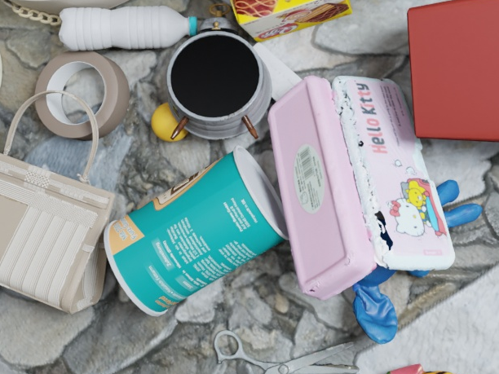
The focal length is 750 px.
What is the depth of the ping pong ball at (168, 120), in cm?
75.5
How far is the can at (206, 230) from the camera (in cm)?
70.1
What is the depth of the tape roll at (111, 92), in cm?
78.5
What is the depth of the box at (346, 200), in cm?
66.9
